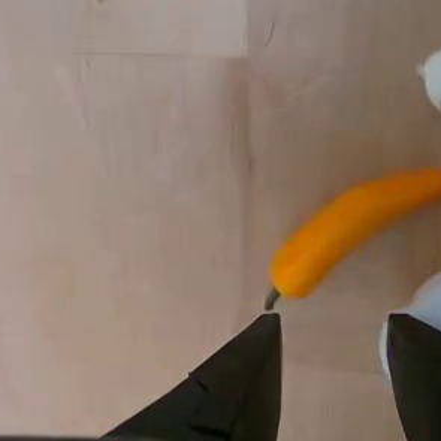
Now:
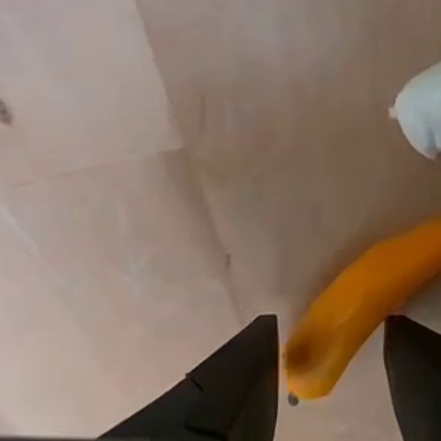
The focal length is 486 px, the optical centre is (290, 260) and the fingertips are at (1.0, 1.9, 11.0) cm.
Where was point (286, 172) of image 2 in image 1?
[322, 99]
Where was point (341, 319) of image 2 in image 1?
[330, 236]
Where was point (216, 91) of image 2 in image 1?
[288, 17]
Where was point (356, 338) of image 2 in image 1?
[340, 253]
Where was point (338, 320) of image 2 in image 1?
[328, 236]
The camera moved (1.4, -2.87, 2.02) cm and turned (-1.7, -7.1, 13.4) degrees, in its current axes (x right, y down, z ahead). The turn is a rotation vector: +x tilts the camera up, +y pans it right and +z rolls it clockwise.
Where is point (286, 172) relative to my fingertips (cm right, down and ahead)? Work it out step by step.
In image 1: (322, 99)
Lens distortion: small
With the camera's turn undone = (322, 99) rotated by (1.7, 7.1, -13.4) degrees = (342, 71)
Shift in y = 71 - 172 = -101 px
Pixels from centre = 71 - 260 = -189 px
Depth = (focal length × move down - pixels from centre × move ahead) / shift = (486 × (-2.87) - (-189) × 2.02) / (-101) = (-1394.82 - (-381.78)) / (-101) = -1013.04 / (-101) = 10.0 cm
Right of the camera = (x - centre x) × depth / focal length = (286 - 290) × 10.0 / 486 = -0.1 cm
Down from the camera = (y - centre y) × depth / focal length = (172 - 260) × 10.0 / 486 = -1.8 cm
From the fingertips = (right, down, depth) - fingertips = (-0.1, -1.8, 10.0) - (1.0, 1.9, 11.0) = (-1.1, -3.7, -1.0) cm
Between the fingers? no
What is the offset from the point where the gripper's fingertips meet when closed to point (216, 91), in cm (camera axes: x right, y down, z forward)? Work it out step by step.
In image 1: (288, 17)
Lens distortion: small
With the camera's turn undone = (288, 17) rotated by (1.7, 7.1, -13.4) degrees = (289, -1)
Shift in y = -1 - 91 = -92 px
Pixels from centre = -1 - 260 = -261 px
Depth = (focal length × move down - pixels from centre × move ahead) / shift = (486 × (-2.87) - (-261) × 2.02) / (-92) = (-1394.82 - (-527.22)) / (-92) = -867.6 / (-92) = 9.4 cm
Right of the camera = (x - centre x) × depth / focal length = (216 - 290) × 9.4 / 486 = -1.4 cm
Down from the camera = (y - centre y) × depth / focal length = (91 - 260) × 9.4 / 486 = -3.3 cm
From the fingertips = (right, down, depth) - fingertips = (-1.4, -3.3, 9.4) - (1.0, 1.9, 11.0) = (-2.4, -5.2, -1.6) cm
Between the fingers? no
